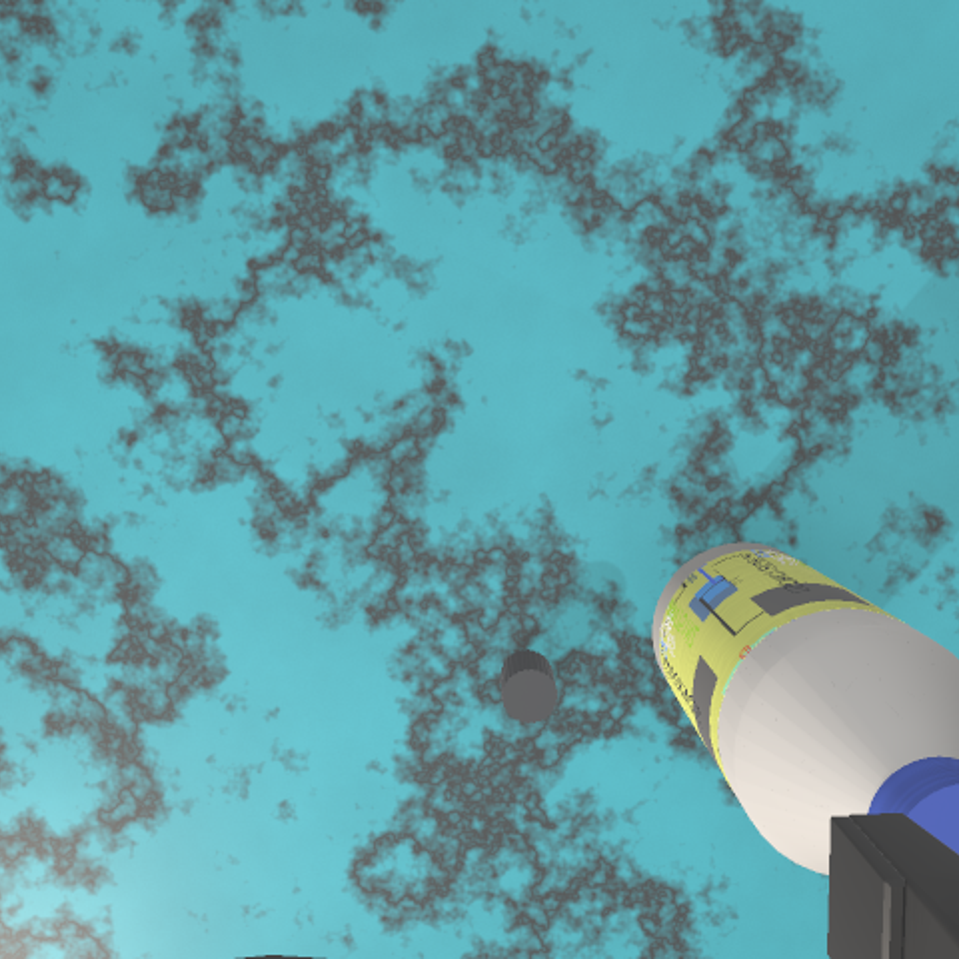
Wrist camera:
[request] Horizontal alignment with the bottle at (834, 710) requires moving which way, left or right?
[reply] right
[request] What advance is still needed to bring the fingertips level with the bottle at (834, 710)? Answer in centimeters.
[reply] approximately 11.0 cm
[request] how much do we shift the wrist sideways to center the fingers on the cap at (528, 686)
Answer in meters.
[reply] 0.025 m right
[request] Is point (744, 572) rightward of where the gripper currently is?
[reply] yep
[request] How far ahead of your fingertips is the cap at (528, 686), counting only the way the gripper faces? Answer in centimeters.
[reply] approximately 21.9 cm
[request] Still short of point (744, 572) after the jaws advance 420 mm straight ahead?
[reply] nope
